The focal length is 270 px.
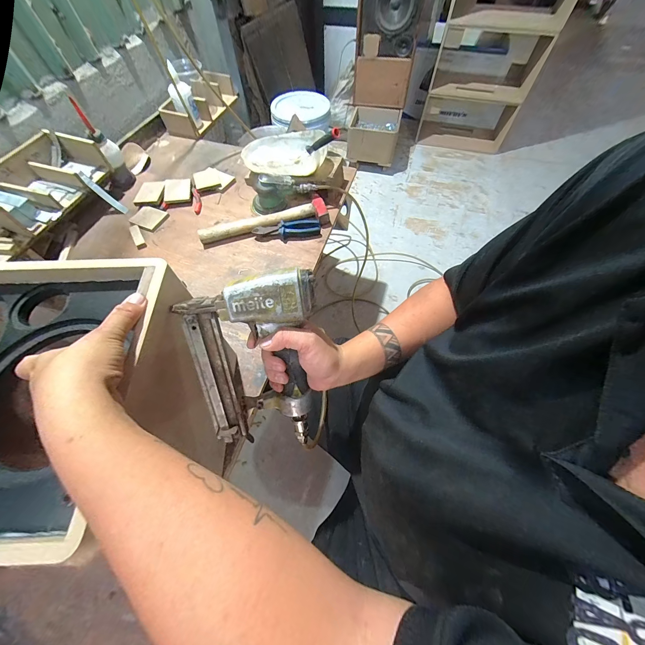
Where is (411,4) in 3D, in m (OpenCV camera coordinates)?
(0.392, -1.395, 1.188)

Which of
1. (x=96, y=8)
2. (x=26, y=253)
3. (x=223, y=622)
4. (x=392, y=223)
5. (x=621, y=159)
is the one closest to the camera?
(x=223, y=622)

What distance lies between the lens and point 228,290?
0.999ft

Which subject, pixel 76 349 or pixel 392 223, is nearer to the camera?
pixel 76 349

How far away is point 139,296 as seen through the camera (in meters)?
0.293

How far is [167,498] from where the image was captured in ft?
0.558

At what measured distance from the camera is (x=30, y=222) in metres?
0.633

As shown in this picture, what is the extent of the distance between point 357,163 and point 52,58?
4.346 feet

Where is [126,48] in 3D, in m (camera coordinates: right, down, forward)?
(-0.615, -0.859, 0.848)

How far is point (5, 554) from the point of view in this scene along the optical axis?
0.195 metres

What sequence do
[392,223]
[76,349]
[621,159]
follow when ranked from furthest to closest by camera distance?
[392,223]
[76,349]
[621,159]

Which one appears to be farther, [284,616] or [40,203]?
[40,203]

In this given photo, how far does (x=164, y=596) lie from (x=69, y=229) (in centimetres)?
92.7

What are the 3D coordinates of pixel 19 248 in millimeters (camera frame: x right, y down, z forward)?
(-685, -167, 612)

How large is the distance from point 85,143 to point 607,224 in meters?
1.033

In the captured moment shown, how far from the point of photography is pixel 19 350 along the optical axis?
30.3 cm

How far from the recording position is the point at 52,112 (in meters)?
0.722

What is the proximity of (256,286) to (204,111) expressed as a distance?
3.348 ft

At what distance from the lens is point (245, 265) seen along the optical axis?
69.7cm

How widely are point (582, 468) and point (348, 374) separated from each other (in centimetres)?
22.8

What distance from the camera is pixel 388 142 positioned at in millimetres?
1527

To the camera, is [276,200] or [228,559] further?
[276,200]

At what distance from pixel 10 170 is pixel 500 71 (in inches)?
92.93
